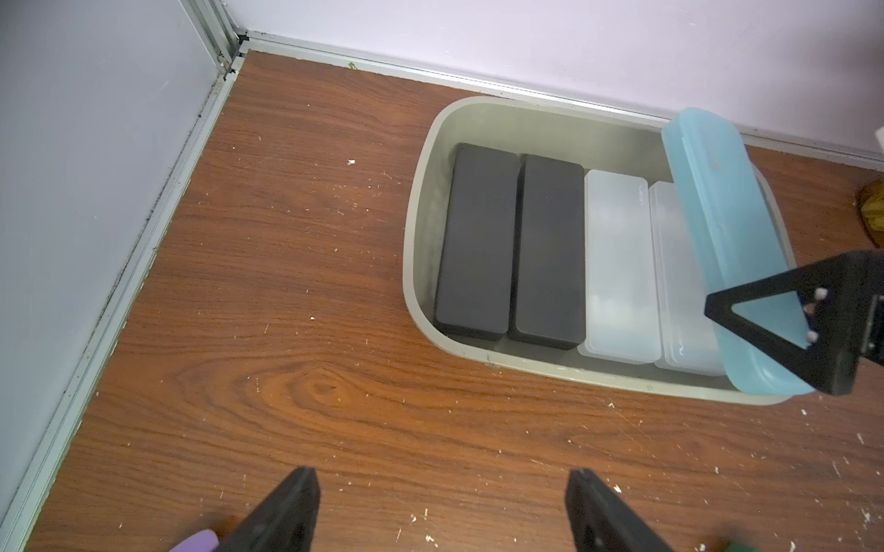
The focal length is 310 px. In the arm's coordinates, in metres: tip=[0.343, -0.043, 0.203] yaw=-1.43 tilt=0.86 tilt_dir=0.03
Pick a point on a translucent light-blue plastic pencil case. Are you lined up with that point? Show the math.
Translucent light-blue plastic pencil case: at (717, 229)
Spot straight below the gripper: (415, 438)
Gap right in the picture ≈ 0.212 m
Gap up in the picture ≈ 0.135 m
Picture right, in the arm's axes = (cos(yaw), sin(yaw)) = (cos(-1.43), sin(-1.43)) = (0.140, -0.990)
Picture up, in the arm's axes = (-sin(yaw), cos(yaw)) = (0.990, 0.140)
Move = gap right * picture right + gap up * picture up = 0.212 * (0.140, -0.990) + 0.135 * (0.990, 0.140) = (0.163, -0.191) m
Goal = tip + move = (0.343, -0.043) + (0.163, -0.191) = (0.506, -0.234) m
Length of the move = sqrt(0.163^2 + (-0.191)^2) = 0.251 m
Lined up (within 0.02 m)? 0.251 >= 0.02, so no
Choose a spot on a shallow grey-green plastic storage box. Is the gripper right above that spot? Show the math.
Shallow grey-green plastic storage box: at (416, 239)
Spot straight below the gripper: (415, 438)
Gap right in the picture ≈ -0.006 m
Gap up in the picture ≈ 0.151 m
Picture right, in the arm's axes = (cos(yaw), sin(yaw)) = (cos(-1.43), sin(-1.43)) = (0.140, -0.990)
Picture up, in the arm's axes = (-sin(yaw), cos(yaw)) = (0.990, 0.140)
Move = gap right * picture right + gap up * picture up = -0.006 * (0.140, -0.990) + 0.151 * (0.990, 0.140) = (0.149, 0.027) m
Goal = tip + move = (0.343, -0.043) + (0.149, 0.027) = (0.492, -0.016) m
Length of the move = sqrt(0.149^2 + 0.027^2) = 0.151 m
Lined up (within 0.02 m)? 0.151 >= 0.02, so no
